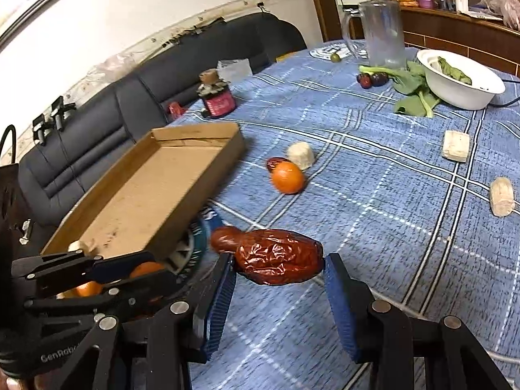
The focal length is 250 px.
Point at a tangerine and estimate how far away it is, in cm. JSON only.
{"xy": [286, 176], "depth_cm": 24.4}
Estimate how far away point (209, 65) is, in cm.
110.9
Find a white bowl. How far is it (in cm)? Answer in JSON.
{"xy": [474, 97], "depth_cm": 24.9}
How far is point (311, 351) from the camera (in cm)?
14.9
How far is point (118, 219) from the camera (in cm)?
30.0
